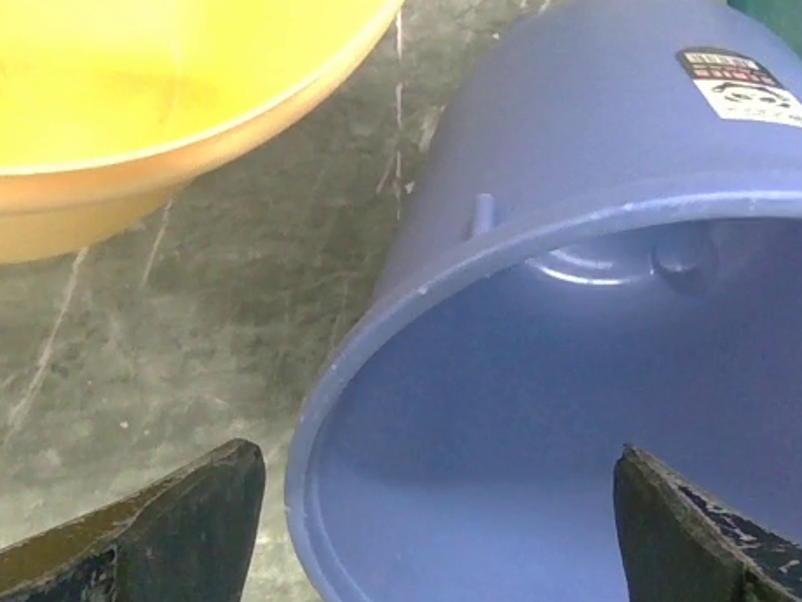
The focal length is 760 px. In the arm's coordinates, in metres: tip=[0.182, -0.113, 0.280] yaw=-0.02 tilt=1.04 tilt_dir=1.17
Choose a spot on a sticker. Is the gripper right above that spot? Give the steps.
Sticker: pixel (743, 93)
Where the gripper would land: (167, 420)
Offset right in the picture ≈ 0.097 m
Offset up in the picture ≈ 0.097 m
Picture right, in the arm's axes = (cos(yaw), sin(yaw)) = (cos(-0.02), sin(-0.02)) = (1.000, -0.020)
Picture up, in the arm's axes = (-sin(yaw), cos(yaw)) = (0.020, 1.000)
Move = offset right · picture right + offset up · picture up = 0.097 · (1.000, -0.020) + 0.097 · (0.020, 1.000) = (0.099, 0.095) m
New position = tip + move = (0.182, -0.113) + (0.099, 0.095) = (0.281, -0.018) m
Distance to move = √(0.099² + 0.095²) = 0.137 m
Lined up (within 0.02 m)? 0.137 ≥ 0.02, so no
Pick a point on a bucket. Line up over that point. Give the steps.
Bucket: pixel (672, 290)
Where the gripper would land: (167, 420)
Offset right in the picture ≈ 0.186 m
Offset up in the picture ≈ 0.063 m
Picture right, in the arm's axes = (cos(yaw), sin(yaw)) = (cos(-0.02), sin(-0.02)) = (1.000, -0.020)
Picture up, in the arm's axes = (-sin(yaw), cos(yaw)) = (0.020, 1.000)
Move = offset right · picture right + offset up · picture up = 0.186 · (1.000, -0.020) + 0.063 · (0.020, 1.000) = (0.187, 0.059) m
New position = tip + move = (0.182, -0.113) + (0.187, 0.059) = (0.369, -0.054) m
Distance to move = √(0.187² + 0.059²) = 0.196 m
Lined up before the move (within 0.02 m)? 0.196 ≥ 0.02, so no
